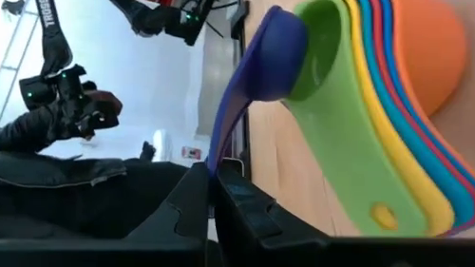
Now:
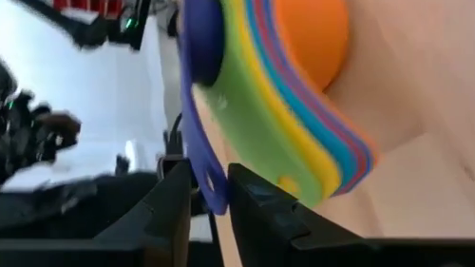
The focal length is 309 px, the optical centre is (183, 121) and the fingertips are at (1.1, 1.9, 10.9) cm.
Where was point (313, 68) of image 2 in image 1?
[421, 95]
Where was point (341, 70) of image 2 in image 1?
[450, 100]
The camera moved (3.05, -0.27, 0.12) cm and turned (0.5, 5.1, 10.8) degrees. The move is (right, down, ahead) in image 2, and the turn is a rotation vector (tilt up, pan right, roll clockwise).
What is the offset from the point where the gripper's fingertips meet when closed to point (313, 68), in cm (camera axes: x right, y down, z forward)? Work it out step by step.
Same point in image 1: (421, 95)
Lens distortion: small
With the camera's turn undone = (421, 95) rotated by (-0.5, -5.1, -10.8) degrees = (372, 60)
Parallax in x = 372 - 313 = 59 px
Pixels from centre = 372 - 183 = 189 px
Depth = (focal length × move right - pixels from centre × move ahead) / parallax = (309 × 3.05 - 189 × 0.12) / 59 = (942.45 - 22.68) / 59 = 919.77 / 59 = 15.6 cm
Right of the camera = (x - centre x) × depth / focal length = (313 - 183) × 15.6 / 309 = 6.6 cm
Down from the camera = (y - centre y) × depth / focal length = (68 - 121) × 15.6 / 309 = -2.7 cm
From the fingertips = (right, down, depth) - fingertips = (6.6, -2.7, 15.6) - (1.1, 1.9, 10.9) = (5.5, -4.6, 4.7) cm
Between the fingers? no
